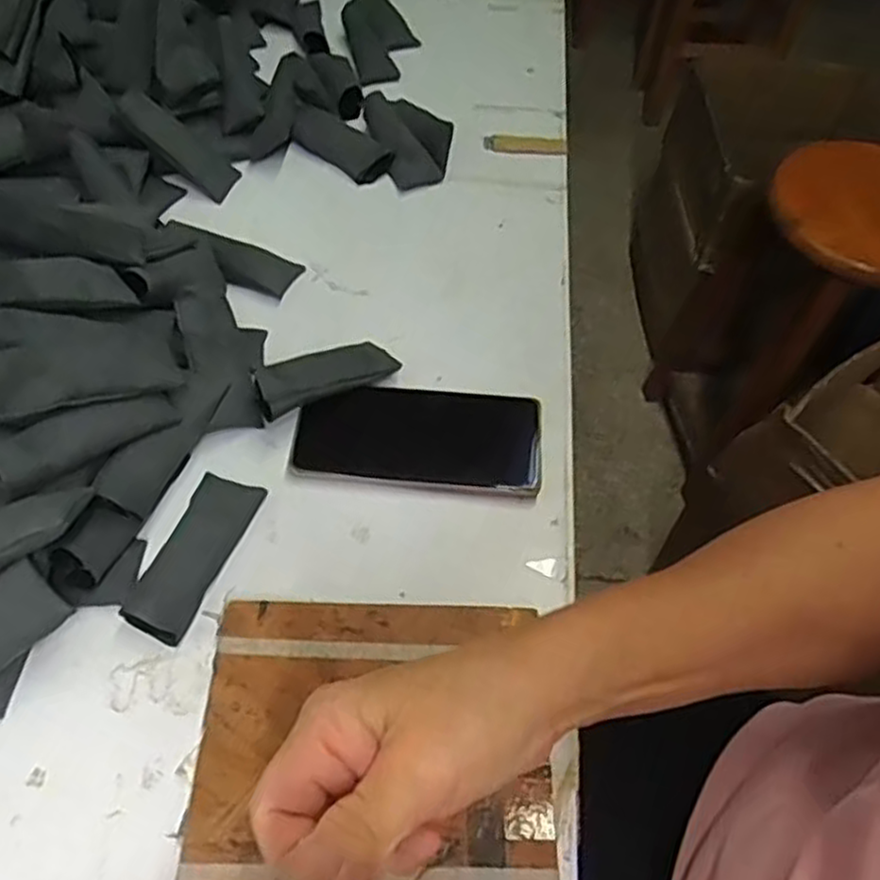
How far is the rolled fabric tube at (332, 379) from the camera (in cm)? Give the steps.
Edges: (260, 405), (393, 357)
Real size across the line of sight ~ 9.5 cm
Size in pixels = sqrt((393 - 260)**2 + (405 - 357)**2) = 141 px
Focal length ~ 750 px
Depth = focal length * real size / size in pixels = 750 * 9.5 / 141 = 50.5 cm
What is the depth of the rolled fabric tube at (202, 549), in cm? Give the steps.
Edges: (235, 482), (146, 634)
Real size across the line of sight ~ 10.2 cm
Size in pixels = sqrt((235 - 146)**2 + (634 - 482)**2) = 176 px
Depth = focal length * real size / size in pixels = 750 * 10.2 / 176 = 43.5 cm
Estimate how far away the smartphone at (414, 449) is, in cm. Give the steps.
Edges: (296, 426), (540, 448)
Real size across the line of sight ~ 16.3 cm
Size in pixels = sqrt((540 - 296)**2 + (448 - 426)**2) = 245 px
Depth = focal length * real size / size in pixels = 750 * 16.3 / 245 = 49.9 cm
